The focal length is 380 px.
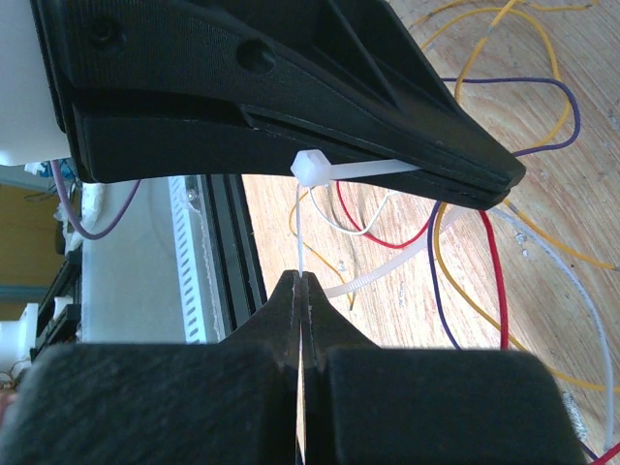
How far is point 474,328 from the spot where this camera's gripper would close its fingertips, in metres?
0.10

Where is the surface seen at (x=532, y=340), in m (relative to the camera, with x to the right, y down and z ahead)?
(0.096, 0.046, 0.165)

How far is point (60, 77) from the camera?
8.7 centimetres

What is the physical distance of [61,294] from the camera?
2.618ft

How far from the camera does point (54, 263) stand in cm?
303.2

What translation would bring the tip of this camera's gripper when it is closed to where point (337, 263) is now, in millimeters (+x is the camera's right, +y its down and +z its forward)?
(22, 1, 107)

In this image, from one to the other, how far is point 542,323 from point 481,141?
9.7 centimetres

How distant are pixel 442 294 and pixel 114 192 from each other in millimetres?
597

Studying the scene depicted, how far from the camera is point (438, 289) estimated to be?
0.20m

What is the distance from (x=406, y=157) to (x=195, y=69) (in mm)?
58

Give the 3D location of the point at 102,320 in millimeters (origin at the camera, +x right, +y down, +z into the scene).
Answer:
(-327, 132, 587)

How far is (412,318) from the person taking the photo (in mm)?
209

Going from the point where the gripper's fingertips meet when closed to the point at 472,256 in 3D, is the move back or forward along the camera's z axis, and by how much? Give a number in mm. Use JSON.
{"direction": "forward", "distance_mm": 41}

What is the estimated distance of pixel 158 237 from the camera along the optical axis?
472 mm

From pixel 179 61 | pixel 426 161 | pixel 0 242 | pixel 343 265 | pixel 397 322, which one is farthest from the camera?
pixel 0 242

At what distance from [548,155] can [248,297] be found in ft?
0.78

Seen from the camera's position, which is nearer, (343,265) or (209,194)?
(343,265)

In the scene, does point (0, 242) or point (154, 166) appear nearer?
point (154, 166)

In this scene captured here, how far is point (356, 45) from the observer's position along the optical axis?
111 mm

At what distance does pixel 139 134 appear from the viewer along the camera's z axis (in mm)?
99

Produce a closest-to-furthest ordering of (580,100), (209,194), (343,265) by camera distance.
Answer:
(580,100), (343,265), (209,194)

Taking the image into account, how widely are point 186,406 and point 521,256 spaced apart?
178 millimetres

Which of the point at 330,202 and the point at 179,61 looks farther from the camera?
the point at 330,202

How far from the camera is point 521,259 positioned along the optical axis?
17.3 cm

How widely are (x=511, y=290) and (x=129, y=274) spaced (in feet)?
1.63

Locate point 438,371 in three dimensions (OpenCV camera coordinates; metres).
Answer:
(0.011, 0.011, 0.032)

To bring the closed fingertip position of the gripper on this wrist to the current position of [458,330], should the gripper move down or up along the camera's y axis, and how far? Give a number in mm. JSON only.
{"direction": "down", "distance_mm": 30}
